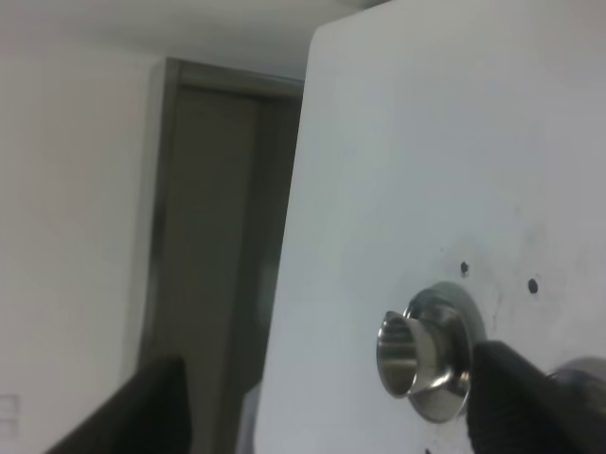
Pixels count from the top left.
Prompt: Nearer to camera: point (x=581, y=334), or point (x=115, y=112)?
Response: point (x=581, y=334)

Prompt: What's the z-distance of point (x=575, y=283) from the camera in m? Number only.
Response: 0.30

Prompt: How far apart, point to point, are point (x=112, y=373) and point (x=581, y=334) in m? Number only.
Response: 1.55

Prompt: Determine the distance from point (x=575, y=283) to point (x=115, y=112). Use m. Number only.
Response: 1.39

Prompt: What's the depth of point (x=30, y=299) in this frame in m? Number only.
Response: 1.53

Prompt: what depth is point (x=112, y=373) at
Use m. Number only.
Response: 1.64

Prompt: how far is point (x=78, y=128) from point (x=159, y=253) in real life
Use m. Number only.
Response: 0.40

